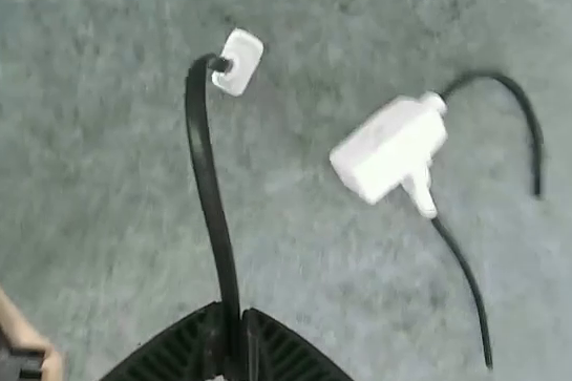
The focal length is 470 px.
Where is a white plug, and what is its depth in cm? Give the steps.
Pixel: (387, 154)
Endpoints: (340, 143), (432, 155)
Apparent size = √((432 − 340)² + (155 − 143)²) = 93 px
Actual size ≈ 4.6 cm
Distance from the camera = focal length × actual size / apparent size = 470 × 4.6 / 93 = 23.2 cm
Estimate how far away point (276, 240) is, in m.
0.252
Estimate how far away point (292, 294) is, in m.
0.267
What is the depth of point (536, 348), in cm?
33.4
